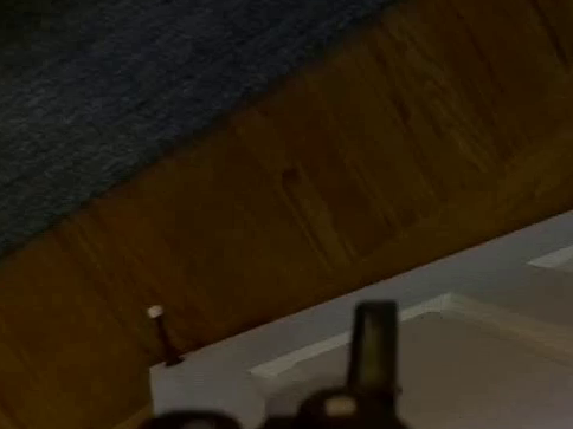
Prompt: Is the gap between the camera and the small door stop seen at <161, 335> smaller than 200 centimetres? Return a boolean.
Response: true

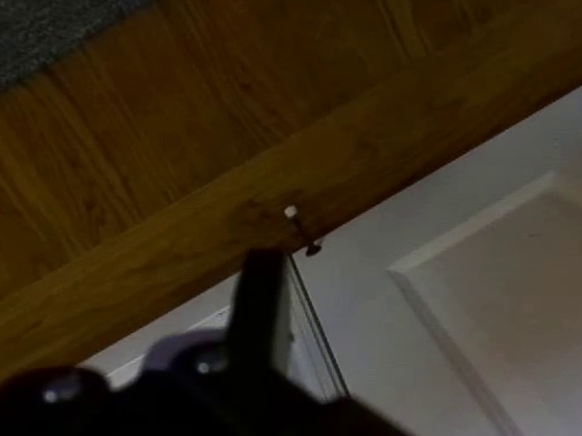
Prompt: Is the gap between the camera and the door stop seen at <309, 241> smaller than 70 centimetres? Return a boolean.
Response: false

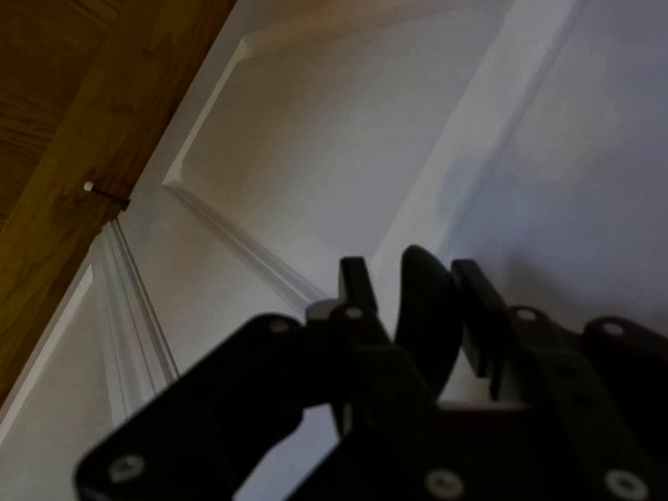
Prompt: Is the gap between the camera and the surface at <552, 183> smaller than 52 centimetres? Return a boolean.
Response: true

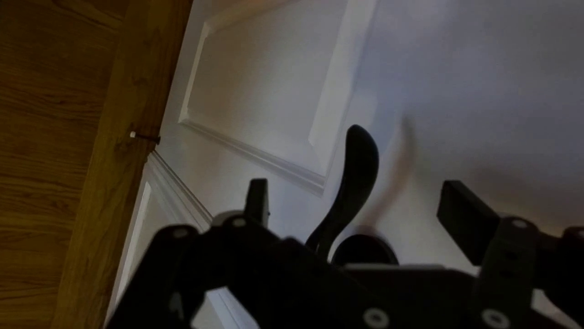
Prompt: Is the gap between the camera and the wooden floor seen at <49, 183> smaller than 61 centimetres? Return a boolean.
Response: false

